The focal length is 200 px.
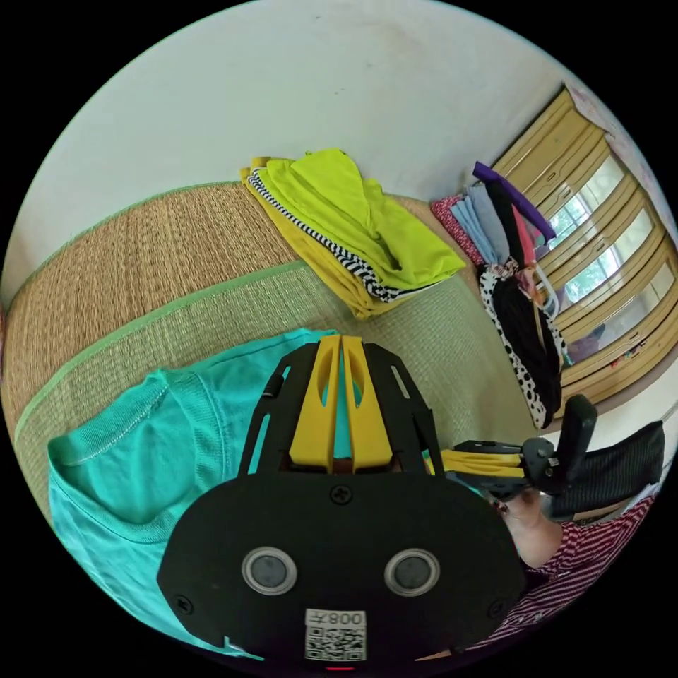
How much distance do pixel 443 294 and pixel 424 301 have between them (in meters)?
0.10

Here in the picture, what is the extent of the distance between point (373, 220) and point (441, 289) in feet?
0.93

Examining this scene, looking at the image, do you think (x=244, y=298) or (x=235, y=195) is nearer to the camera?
(x=244, y=298)

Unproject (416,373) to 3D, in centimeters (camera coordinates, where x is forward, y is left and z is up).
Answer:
(29.5, -11.6, -4.5)

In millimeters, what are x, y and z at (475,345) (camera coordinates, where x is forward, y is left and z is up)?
(415, -322, -1)

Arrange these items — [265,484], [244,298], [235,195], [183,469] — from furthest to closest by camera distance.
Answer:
1. [235,195]
2. [244,298]
3. [183,469]
4. [265,484]

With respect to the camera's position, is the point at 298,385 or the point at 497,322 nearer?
the point at 298,385

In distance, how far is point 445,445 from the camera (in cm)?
26.4

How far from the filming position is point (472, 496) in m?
0.04

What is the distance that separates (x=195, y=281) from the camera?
7.80 inches

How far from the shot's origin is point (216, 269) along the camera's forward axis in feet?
0.71

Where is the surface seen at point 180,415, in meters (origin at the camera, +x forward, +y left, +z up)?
(0.134, 0.143, -0.062)

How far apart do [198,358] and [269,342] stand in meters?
0.08

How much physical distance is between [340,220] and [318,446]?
0.28 m

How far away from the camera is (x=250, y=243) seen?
253 millimetres

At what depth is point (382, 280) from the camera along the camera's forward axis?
0.21 m

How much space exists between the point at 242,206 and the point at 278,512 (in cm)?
40.4

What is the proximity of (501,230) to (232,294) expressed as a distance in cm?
96.4

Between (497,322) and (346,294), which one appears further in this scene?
(497,322)

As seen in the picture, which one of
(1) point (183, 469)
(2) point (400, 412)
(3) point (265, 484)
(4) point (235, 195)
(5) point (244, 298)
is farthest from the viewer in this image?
(4) point (235, 195)

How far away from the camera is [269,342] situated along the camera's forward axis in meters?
0.20

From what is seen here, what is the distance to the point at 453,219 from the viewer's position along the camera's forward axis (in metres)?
0.66

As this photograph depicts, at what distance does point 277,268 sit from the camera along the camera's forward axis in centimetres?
25.7
